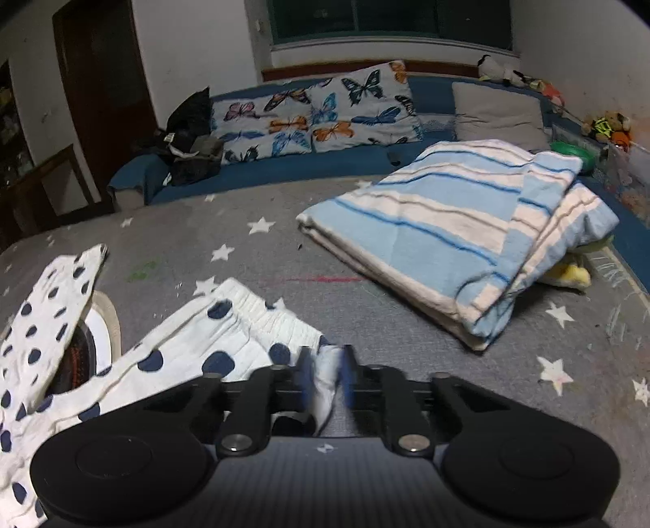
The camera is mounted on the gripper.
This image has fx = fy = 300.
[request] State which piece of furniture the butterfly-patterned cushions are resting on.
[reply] The butterfly-patterned cushions are on the blue sofa.
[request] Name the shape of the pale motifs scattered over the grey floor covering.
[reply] They are five-pointed stars.
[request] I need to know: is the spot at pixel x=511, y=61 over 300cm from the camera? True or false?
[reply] False
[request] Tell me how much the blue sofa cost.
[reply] Can't tell from the photo.
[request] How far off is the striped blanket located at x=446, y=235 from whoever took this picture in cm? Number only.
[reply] 19.6
